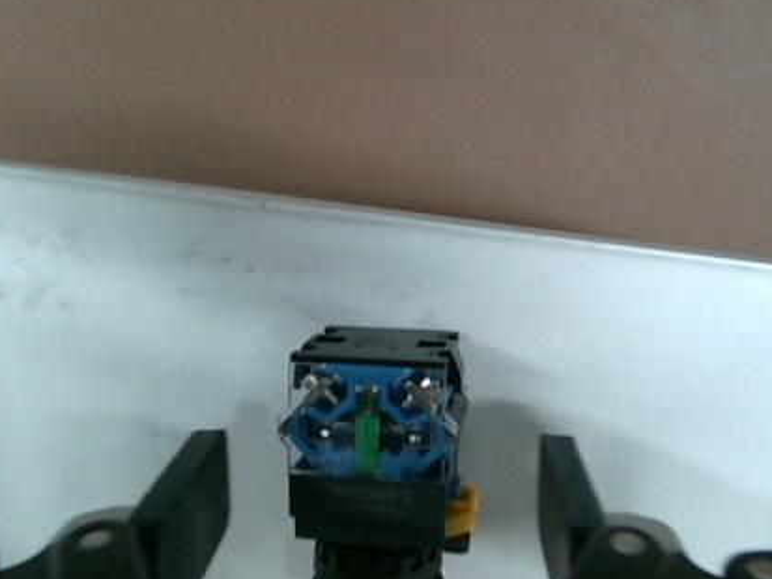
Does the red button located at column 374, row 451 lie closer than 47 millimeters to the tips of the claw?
Yes.
